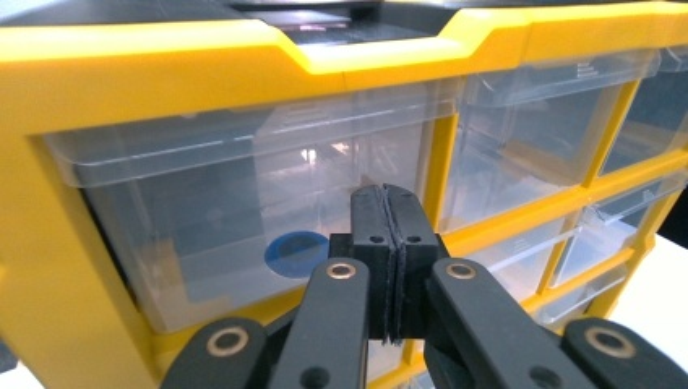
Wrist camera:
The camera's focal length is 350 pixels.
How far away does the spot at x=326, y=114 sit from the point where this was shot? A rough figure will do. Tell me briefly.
That's 10 cm.
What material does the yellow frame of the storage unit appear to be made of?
The yellow frame appears to be made of plastic.
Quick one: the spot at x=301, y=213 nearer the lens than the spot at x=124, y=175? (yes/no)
no
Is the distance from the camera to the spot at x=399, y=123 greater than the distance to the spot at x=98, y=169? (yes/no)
yes
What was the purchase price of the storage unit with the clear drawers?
The photo cannot show its price.
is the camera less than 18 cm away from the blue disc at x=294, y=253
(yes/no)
yes
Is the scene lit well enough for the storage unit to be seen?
Yes, the lighting is sufficient for the storage unit to be seen.
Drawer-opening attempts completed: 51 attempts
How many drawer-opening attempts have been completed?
A total of 51 drawer-opening attempts have been completed.
